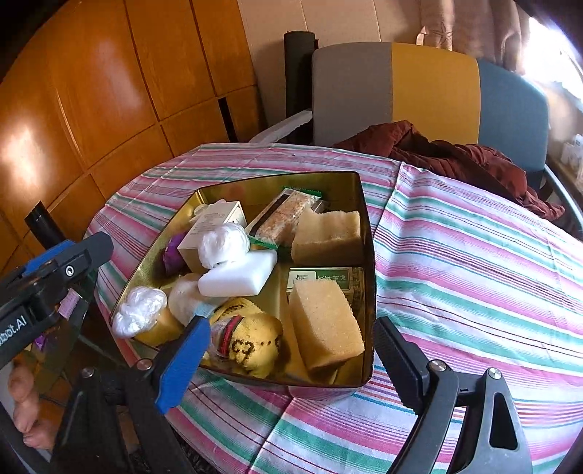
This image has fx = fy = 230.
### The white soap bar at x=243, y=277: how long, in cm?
roughly 6.9 cm

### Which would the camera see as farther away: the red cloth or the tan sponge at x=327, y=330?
the red cloth

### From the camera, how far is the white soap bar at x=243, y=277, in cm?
roughly 19.4 cm

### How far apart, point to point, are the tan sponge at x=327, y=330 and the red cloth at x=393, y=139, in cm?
roughly 54.6 cm

